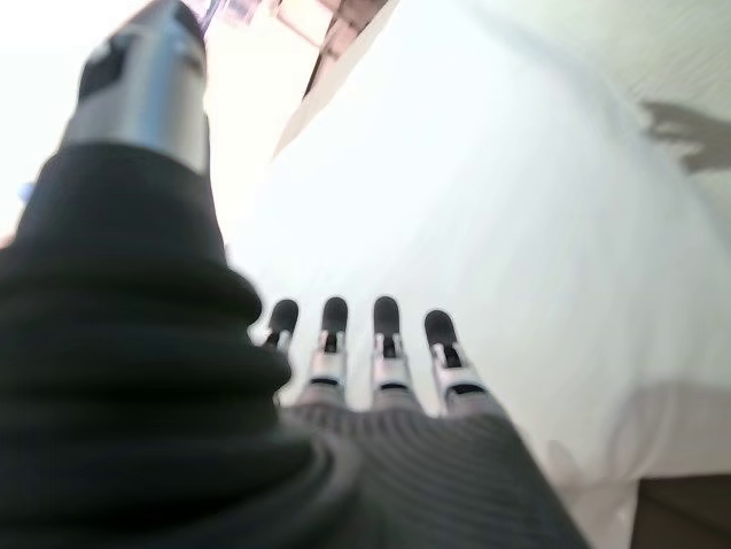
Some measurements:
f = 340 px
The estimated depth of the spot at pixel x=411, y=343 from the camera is 38.4 centimeters.
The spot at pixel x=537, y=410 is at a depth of 30.2 centimeters.
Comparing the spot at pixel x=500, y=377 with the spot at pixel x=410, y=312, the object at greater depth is the spot at pixel x=410, y=312.
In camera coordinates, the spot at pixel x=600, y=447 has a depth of 28.4 centimeters.
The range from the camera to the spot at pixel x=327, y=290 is 51.8 centimeters.
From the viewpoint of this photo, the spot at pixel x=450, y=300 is 36.9 centimeters away.
